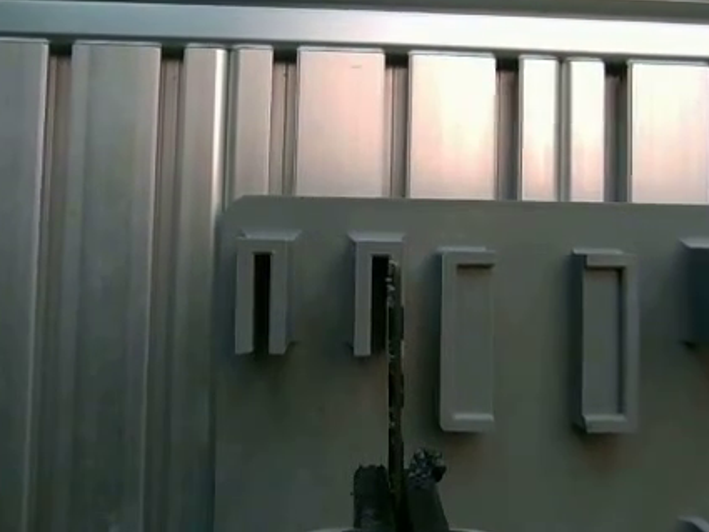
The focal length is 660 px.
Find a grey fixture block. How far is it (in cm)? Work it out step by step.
Location: (606, 372)
Edges: (606, 250), (606, 432)
Apparent size = 432 − 250 = 182 px
Real size ≈ 5.9 cm
Depth = focal length × real size ÷ apparent size = 660 × 5.9 ÷ 182 = 21.4 cm
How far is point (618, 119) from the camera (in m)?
0.238
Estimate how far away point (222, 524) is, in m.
0.219
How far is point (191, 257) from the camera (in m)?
0.227
